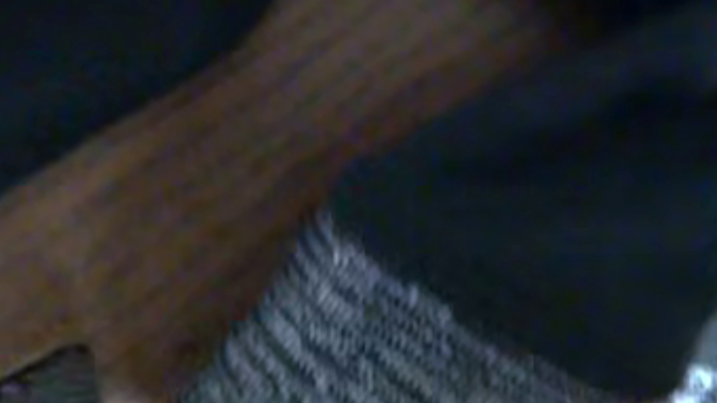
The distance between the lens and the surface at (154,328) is 10.5 cm.
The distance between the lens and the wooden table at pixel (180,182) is 10.3 cm.
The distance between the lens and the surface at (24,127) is 9.6 cm.
